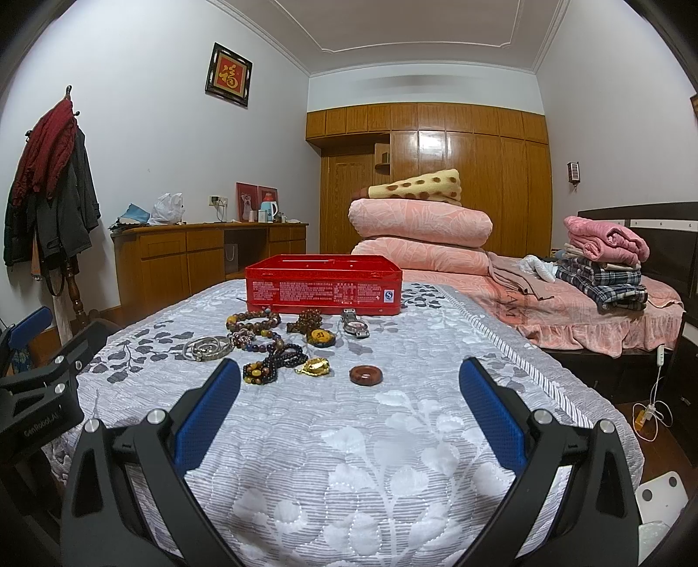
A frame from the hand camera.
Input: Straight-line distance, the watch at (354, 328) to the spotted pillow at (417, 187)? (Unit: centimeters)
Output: 99.6
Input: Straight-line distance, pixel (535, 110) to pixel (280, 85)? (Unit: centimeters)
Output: 361.7
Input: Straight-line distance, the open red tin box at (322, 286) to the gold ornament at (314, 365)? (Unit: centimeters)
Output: 17.2
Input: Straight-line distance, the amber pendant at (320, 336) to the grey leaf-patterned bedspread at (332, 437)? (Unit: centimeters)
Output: 16.4
